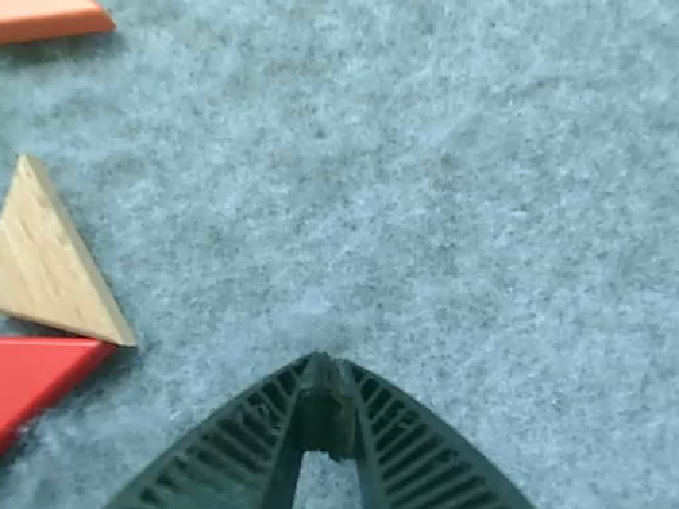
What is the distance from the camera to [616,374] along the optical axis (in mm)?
135

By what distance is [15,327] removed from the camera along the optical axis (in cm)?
14.3

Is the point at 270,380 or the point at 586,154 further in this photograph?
the point at 586,154

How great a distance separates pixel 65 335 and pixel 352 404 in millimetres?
71

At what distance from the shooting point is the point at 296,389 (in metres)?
0.110

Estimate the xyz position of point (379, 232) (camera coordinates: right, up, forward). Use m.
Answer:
(0.009, 0.005, 0.142)

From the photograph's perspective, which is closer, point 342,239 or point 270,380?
point 270,380

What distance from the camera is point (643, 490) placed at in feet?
0.431

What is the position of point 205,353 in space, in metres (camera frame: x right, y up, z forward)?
(-0.030, -0.022, 0.140)

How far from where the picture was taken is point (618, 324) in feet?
0.449

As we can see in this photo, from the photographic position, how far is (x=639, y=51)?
0.146m

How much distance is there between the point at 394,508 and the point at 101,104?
4.54 inches

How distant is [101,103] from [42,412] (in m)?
0.072

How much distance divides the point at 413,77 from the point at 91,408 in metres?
0.107

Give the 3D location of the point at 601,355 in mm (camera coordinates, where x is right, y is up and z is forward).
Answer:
(59, -23, 136)

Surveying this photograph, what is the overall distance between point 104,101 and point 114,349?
0.194 ft

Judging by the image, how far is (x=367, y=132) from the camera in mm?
146

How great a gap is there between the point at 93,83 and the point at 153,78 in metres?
0.014

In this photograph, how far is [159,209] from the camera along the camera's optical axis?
14.5cm

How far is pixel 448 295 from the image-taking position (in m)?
0.139

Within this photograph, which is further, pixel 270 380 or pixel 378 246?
pixel 378 246
